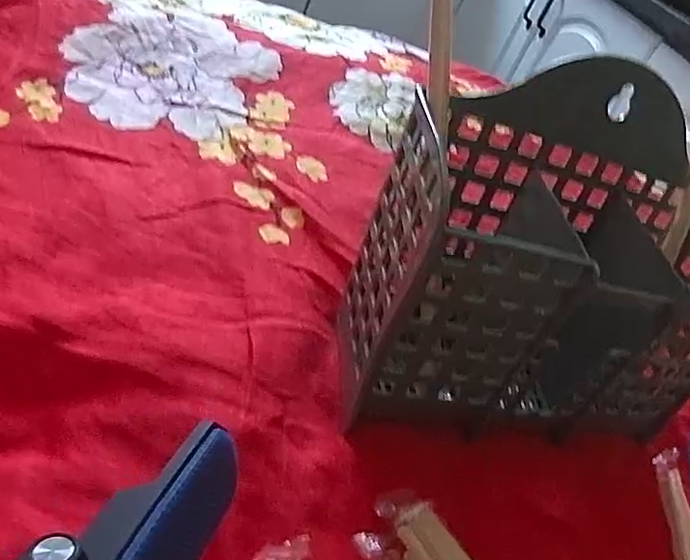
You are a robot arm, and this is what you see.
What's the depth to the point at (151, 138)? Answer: About 33.8 cm
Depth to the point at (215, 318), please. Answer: About 25.5 cm
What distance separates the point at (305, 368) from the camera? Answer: About 25.2 cm
